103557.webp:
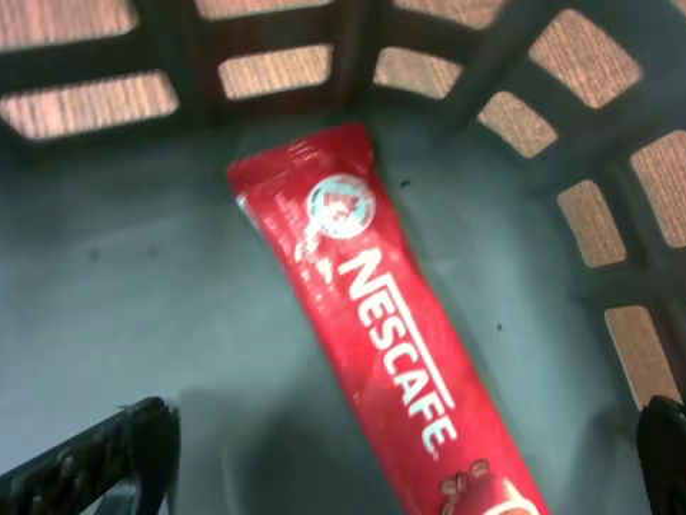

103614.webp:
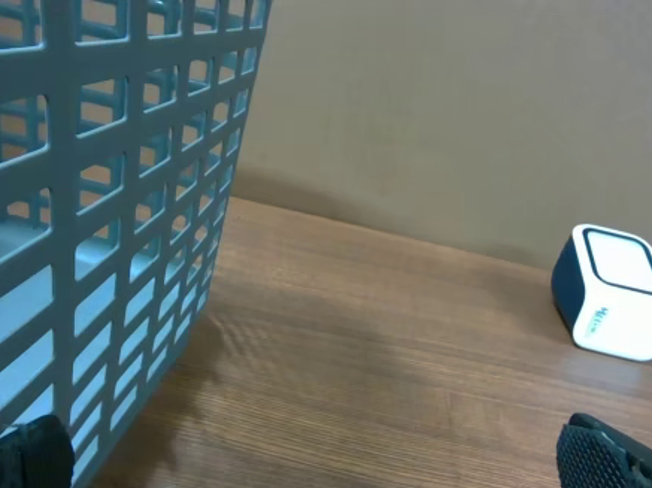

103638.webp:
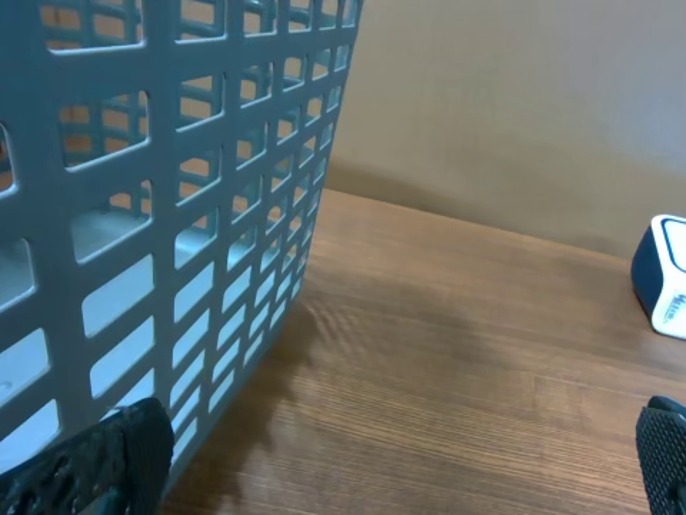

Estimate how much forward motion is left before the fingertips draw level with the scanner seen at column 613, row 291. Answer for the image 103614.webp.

326mm.

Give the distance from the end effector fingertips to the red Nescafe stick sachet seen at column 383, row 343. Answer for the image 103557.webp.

21mm.

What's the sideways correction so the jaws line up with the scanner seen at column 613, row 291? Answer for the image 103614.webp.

Right 273mm.

